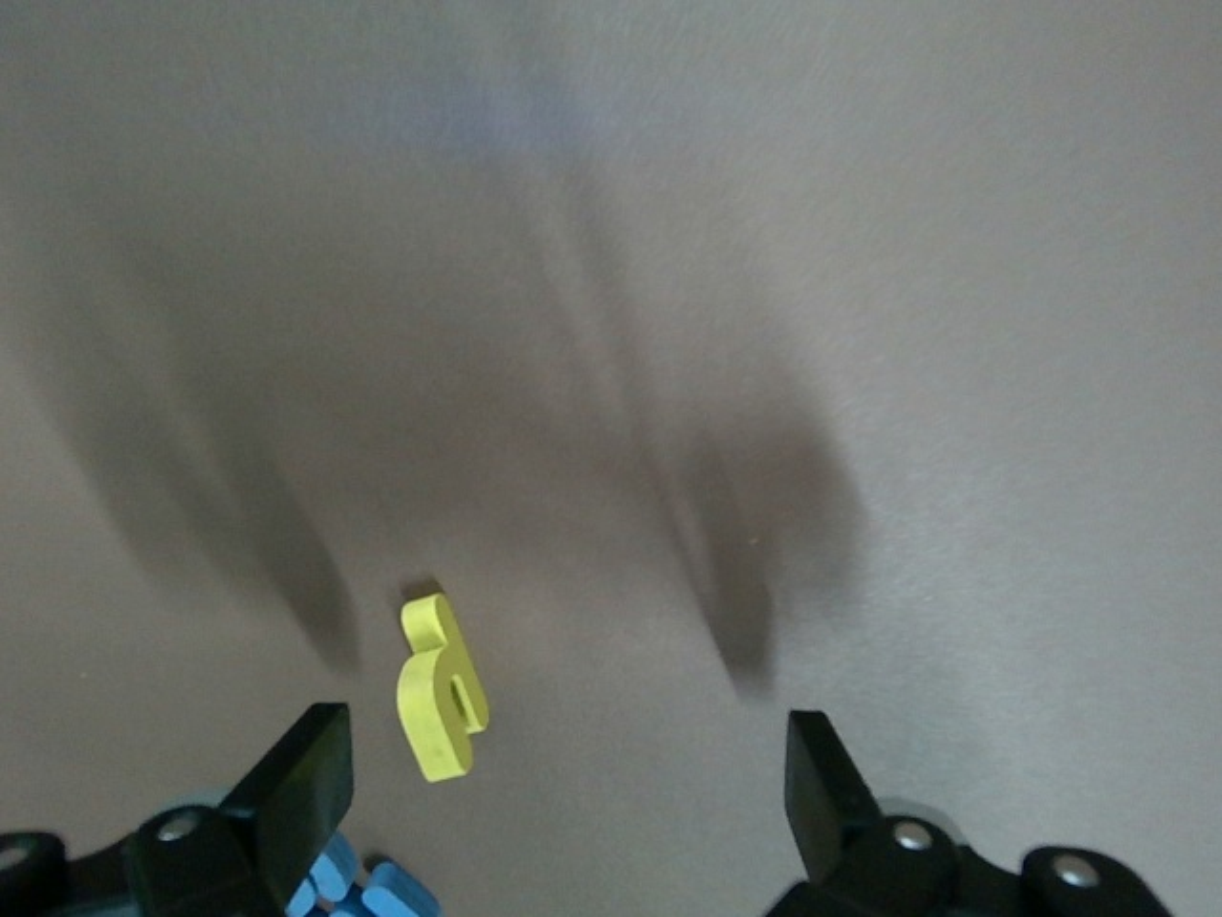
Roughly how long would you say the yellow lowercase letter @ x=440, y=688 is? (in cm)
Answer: 3.8cm or so.
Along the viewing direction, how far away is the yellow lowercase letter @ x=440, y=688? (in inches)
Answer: Looks like 6.0in.
